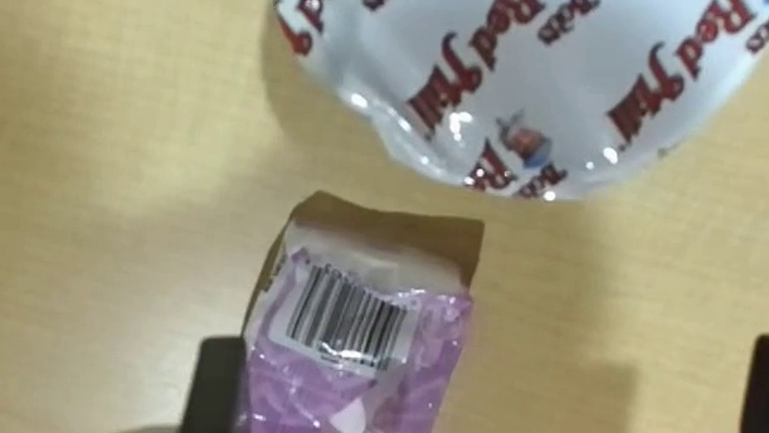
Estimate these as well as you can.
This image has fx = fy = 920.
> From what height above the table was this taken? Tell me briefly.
It's 259 mm up.
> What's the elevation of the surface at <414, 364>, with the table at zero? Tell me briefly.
It's 25 mm up.
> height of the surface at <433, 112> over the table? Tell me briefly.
It's 84 mm up.
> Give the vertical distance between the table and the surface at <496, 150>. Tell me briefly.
Its height is 85 mm.
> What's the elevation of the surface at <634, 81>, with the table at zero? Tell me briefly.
Its height is 84 mm.
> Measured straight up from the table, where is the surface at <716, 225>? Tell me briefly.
Its height is 0 mm.
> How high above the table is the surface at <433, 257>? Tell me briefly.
Its height is 0 mm.
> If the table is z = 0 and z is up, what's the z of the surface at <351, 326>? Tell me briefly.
It's 22 mm up.
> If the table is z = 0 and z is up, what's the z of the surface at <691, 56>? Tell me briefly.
Its height is 83 mm.
